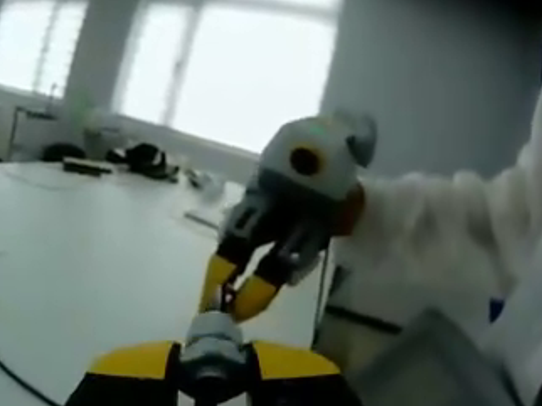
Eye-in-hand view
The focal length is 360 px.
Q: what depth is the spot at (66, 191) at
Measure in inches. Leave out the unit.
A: 39.6
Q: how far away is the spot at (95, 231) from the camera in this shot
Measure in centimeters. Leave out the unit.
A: 80.4
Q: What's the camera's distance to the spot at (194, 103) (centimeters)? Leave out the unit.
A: 255.5
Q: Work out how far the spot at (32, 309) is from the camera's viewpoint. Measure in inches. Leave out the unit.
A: 17.1
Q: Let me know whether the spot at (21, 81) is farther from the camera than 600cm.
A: nope
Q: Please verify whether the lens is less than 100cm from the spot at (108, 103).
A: nope
